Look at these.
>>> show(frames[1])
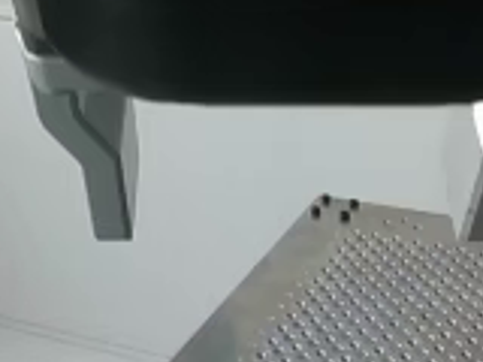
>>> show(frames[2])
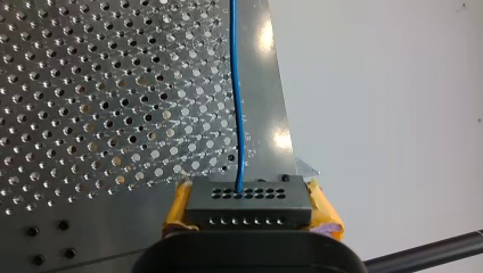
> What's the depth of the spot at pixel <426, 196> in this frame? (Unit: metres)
~0.46 m.
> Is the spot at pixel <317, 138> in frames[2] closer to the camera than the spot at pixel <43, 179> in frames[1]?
Yes.
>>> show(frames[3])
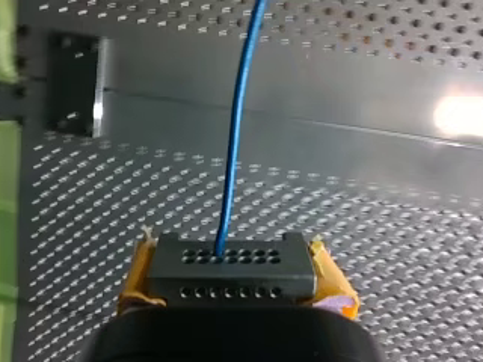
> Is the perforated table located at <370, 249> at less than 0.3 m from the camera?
No.
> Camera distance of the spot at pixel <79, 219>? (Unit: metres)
~0.50 m.
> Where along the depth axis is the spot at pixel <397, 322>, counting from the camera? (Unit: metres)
~0.50 m.
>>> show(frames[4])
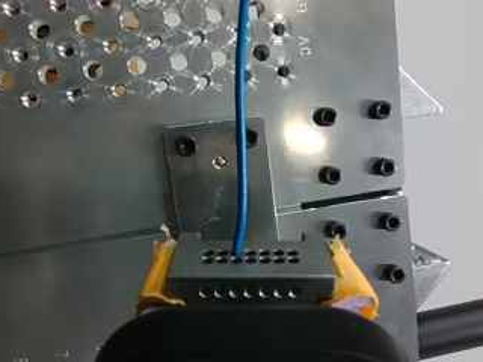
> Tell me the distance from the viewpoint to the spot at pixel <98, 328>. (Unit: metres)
~0.23 m.
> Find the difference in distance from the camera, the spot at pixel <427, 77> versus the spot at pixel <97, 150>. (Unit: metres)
~0.06 m.
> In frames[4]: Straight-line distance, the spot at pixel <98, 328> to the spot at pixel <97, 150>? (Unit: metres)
~0.09 m.
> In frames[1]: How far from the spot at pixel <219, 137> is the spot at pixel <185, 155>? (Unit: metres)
~0.08 m.
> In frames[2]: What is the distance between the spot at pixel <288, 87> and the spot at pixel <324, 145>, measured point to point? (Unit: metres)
~0.09 m.
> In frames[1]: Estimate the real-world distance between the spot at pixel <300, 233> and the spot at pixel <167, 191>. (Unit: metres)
~0.75 m.
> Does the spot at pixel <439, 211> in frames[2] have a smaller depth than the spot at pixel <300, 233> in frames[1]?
Yes.
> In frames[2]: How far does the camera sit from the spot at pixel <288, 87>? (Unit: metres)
~0.42 m.
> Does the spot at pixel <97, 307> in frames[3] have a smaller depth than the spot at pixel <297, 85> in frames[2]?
No.
